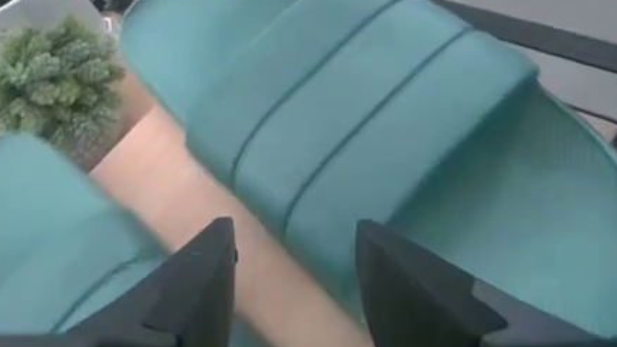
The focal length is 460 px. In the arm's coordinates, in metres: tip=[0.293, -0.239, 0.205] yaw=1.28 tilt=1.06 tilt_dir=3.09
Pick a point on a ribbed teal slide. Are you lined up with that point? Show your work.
Ribbed teal slide: at (361, 111)
Where the gripper would land if lowered vertically: (343, 307)
Offset right in the image ≈ 0.018 m
Offset up in the image ≈ 0.050 m
Image right, in the arm's axes = (cos(yaw), sin(yaw)) = (cos(1.28), sin(1.28)) = (0.287, 0.958)
Image up, in the arm's axes = (-sin(yaw), cos(yaw)) = (-0.958, 0.287)
Move = offset right × image right + offset up × image up = 0.018 × (0.287, 0.958) + 0.050 × (-0.958, 0.287) = (-0.043, 0.032) m
New position = tip + move = (0.293, -0.239) + (-0.043, 0.032) = (0.250, -0.207) m
Length of the move = √((-0.043)² + 0.032²) = 0.054 m
Lined up (within 0.02 m)? 0.054 ≥ 0.02, so no
